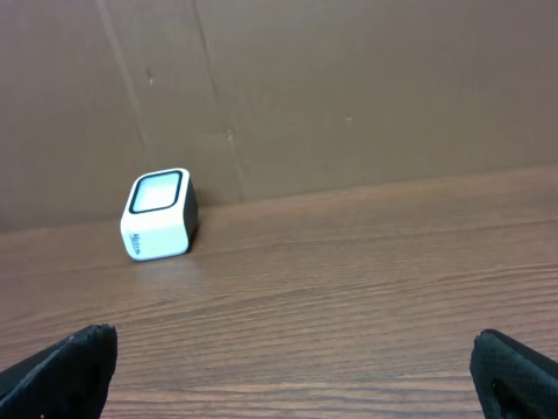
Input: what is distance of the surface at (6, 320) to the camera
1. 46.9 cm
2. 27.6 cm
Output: 1.
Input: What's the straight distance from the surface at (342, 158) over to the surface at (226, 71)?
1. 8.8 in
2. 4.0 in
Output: 1.
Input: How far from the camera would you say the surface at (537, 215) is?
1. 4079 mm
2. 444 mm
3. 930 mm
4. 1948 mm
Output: 2.
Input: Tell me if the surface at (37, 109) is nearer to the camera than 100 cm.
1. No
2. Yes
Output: 2.
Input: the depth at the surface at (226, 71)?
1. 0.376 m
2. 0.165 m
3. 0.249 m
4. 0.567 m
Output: 4.
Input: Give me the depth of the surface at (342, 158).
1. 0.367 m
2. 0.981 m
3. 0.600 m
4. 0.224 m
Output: 3.
